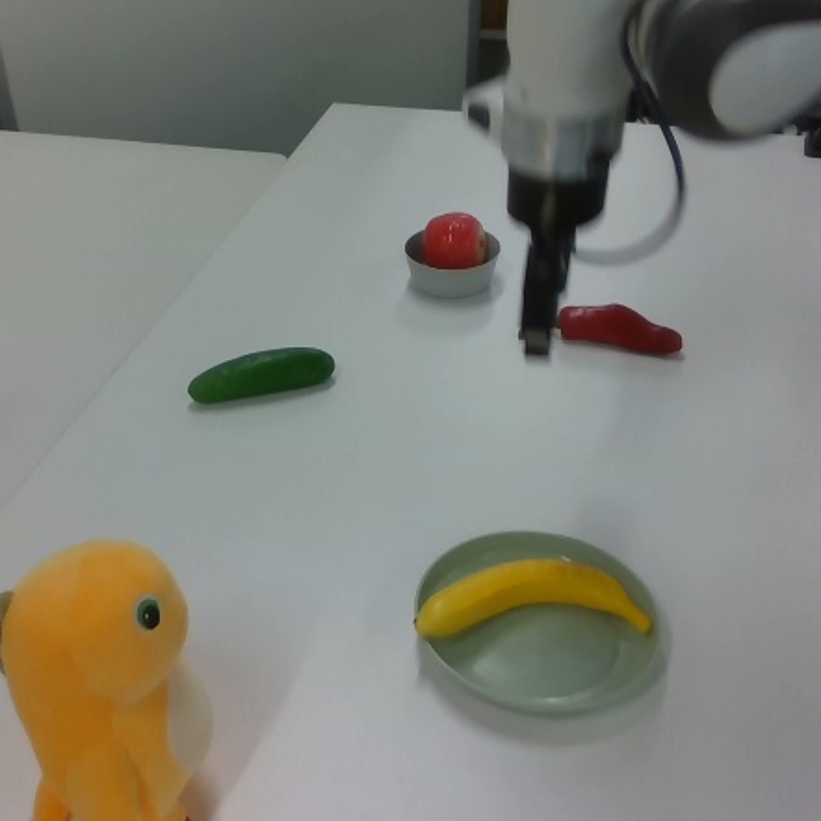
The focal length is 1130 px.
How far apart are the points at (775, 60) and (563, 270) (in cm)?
24.7
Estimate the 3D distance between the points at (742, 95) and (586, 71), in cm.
11.7
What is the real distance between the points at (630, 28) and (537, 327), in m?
0.228
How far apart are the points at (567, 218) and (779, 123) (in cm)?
17.2
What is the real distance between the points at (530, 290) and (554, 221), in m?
0.054
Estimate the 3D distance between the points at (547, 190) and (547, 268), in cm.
5.8
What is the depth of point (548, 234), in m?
0.865
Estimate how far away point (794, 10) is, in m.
0.671
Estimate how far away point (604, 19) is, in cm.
74.6
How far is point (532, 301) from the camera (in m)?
0.870
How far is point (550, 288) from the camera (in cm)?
85.9
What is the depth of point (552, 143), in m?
0.808
